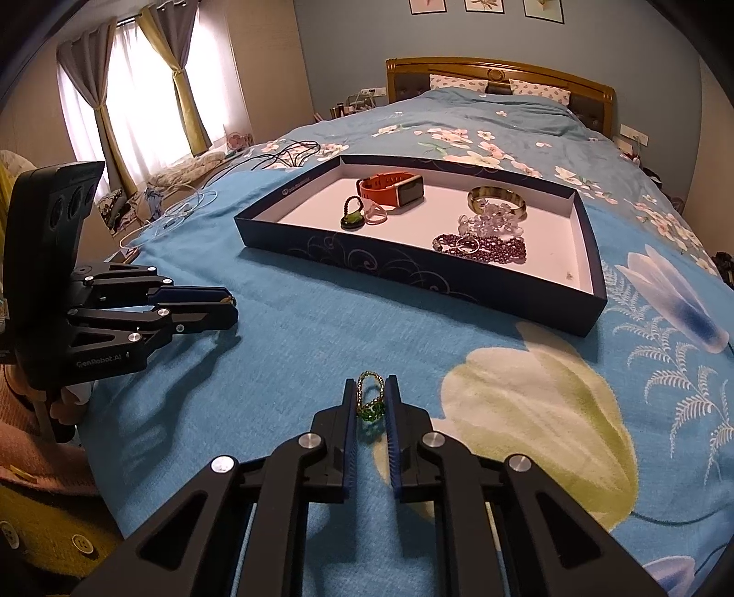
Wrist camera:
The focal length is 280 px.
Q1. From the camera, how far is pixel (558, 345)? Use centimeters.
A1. The depth is 13.7 centimeters.

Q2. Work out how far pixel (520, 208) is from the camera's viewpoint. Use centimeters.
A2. Depth: 22.5 centimeters.

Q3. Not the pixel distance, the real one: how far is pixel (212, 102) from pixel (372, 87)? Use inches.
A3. Close to 58.5 inches.

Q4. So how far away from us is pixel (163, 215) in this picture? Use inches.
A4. About 15.5 inches from the camera.

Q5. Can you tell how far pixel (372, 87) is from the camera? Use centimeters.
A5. Estimated at 191.0 centimeters.

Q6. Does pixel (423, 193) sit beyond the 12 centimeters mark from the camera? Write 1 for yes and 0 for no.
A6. 1

